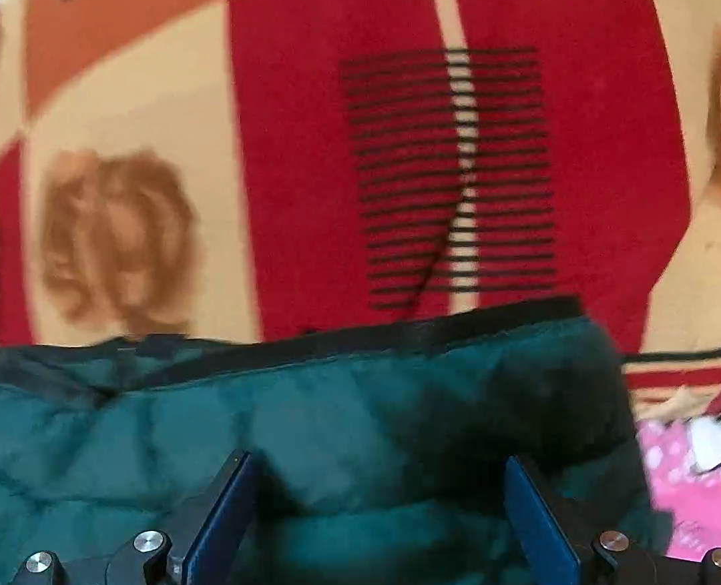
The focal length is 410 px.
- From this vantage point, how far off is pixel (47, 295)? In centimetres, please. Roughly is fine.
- ~30 cm
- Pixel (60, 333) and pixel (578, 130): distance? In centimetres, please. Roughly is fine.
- ~42 cm
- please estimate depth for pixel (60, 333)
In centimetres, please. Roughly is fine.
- ~30 cm
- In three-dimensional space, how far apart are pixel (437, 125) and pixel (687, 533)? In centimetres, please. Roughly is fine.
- ~27 cm
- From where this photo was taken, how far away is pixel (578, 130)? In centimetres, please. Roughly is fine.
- ~19 cm
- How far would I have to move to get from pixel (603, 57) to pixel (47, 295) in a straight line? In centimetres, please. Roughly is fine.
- ~45 cm
